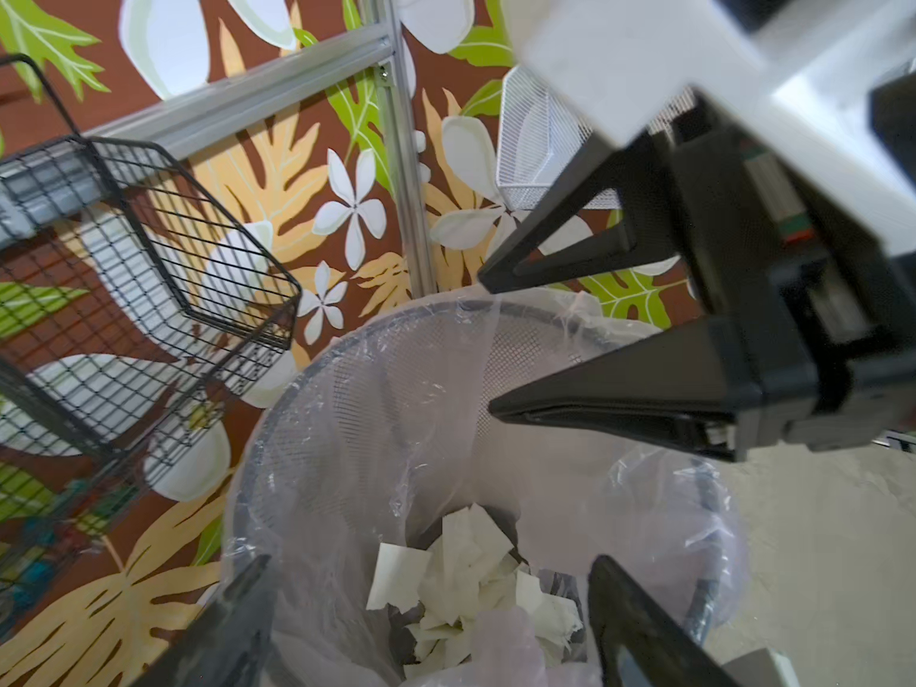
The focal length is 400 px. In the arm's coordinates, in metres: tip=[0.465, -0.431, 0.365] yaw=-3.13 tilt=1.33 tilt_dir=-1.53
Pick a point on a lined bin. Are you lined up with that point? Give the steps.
Lined bin: at (357, 395)
Going straight down, the gripper lands at: (463, 674)
Error right in the image ≈ -0.069 m
Error up in the image ≈ 0.165 m
Image right, in the arm's axes = (cos(yaw), sin(yaw)) = (cos(-3.13), sin(-3.13)) = (-1.000, -0.012)
Image up, in the arm's axes = (-sin(yaw), cos(yaw)) = (0.012, -1.000)
Move = error right · image right + error up · image up = -0.069 · (-1.000, -0.012) + 0.165 · (0.012, -1.000) = (0.071, -0.164) m
New position = tip + move = (0.465, -0.431) + (0.071, -0.164) = (0.536, -0.595) m
Distance to move = √(0.071² + (-0.164)²) = 0.179 m
Lined up (within 0.02 m)? 0.179 ≥ 0.02, so no
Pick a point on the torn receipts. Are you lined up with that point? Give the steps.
Torn receipts: at (473, 588)
Going straight down, the gripper lands at: (463, 674)
Error right in the image ≈ -0.004 m
Error up in the image ≈ 0.107 m
Image right, in the arm's axes = (cos(yaw), sin(yaw)) = (cos(-3.13), sin(-3.13)) = (-1.000, -0.012)
Image up, in the arm's axes = (-sin(yaw), cos(yaw)) = (0.012, -1.000)
Move = error right · image right + error up · image up = -0.004 · (-1.000, -0.012) + 0.107 · (0.012, -1.000) = (0.005, -0.107) m
New position = tip + move = (0.465, -0.431) + (0.005, -0.107) = (0.470, -0.538) m
Distance to move = √(0.005² + (-0.107)²) = 0.107 m
Lined up (within 0.02 m)? 0.107 ≥ 0.02, so no
